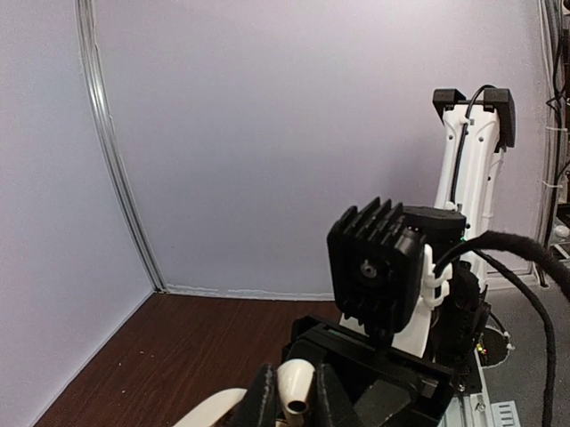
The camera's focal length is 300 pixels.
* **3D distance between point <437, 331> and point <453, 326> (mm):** 38
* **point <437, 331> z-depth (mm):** 201
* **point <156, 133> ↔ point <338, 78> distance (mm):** 443
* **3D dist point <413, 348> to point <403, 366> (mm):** 13
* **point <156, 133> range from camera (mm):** 653
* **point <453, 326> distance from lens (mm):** 224
